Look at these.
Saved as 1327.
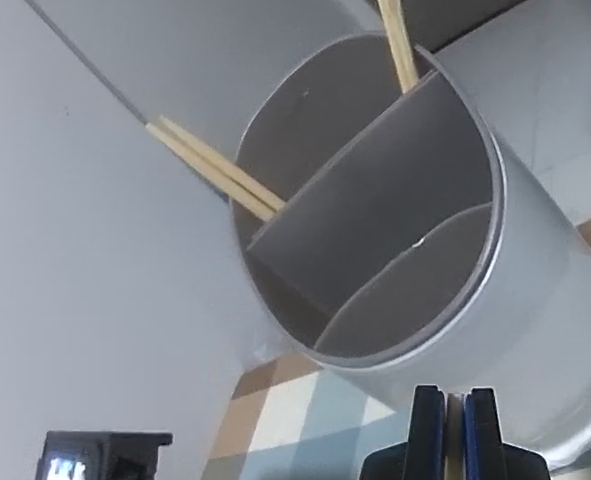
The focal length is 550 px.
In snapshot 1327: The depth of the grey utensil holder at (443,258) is 17.4 cm.
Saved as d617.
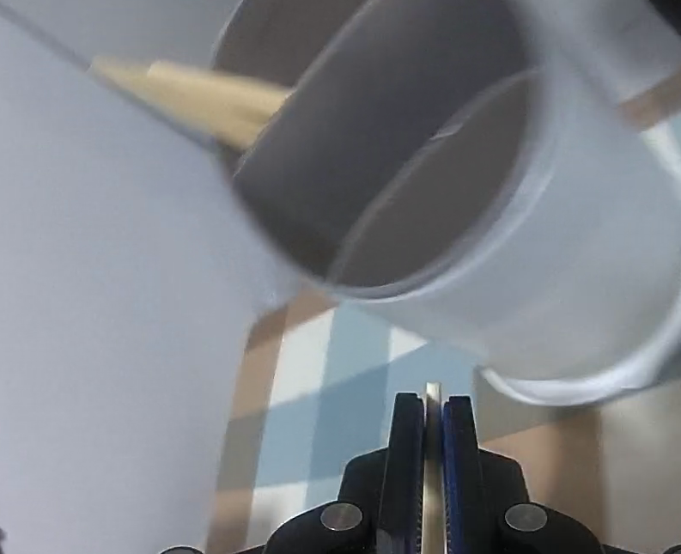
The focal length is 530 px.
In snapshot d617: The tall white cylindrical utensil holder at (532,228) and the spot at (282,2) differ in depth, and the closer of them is the tall white cylindrical utensil holder at (532,228).
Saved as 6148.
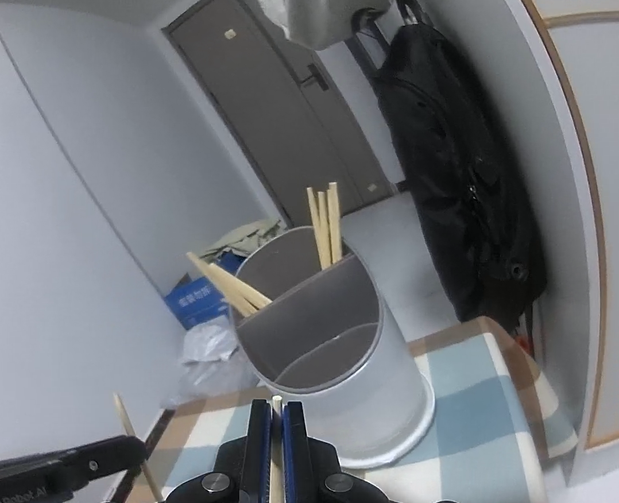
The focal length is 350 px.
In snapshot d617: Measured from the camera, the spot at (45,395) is 95.0 cm away.
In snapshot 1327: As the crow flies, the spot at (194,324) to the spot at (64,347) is 35.0 cm.
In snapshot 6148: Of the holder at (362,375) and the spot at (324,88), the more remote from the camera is the spot at (324,88).
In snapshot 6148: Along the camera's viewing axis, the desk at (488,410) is 23.8 cm out.
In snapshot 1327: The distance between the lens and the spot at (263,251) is 22.8 cm.
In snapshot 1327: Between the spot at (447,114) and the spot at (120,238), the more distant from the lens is the spot at (120,238).
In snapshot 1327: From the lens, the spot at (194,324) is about 134.2 cm away.
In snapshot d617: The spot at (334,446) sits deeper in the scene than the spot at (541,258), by 18.7 cm.
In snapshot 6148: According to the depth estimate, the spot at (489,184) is 39.8 cm from the camera.
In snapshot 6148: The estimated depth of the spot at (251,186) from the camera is 269.5 cm.
